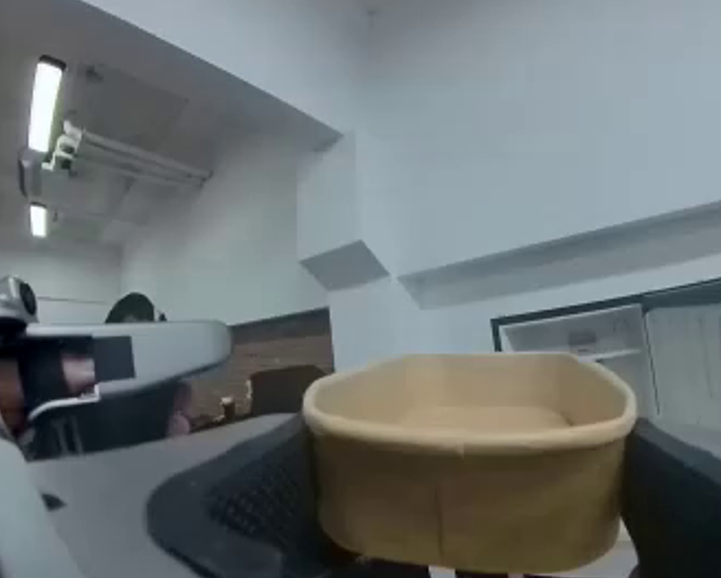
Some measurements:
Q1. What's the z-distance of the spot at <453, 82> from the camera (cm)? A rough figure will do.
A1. 125 centimeters.

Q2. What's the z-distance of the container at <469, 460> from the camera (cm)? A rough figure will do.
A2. 6 centimeters.

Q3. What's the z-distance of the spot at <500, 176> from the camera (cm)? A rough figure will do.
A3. 109 centimeters.

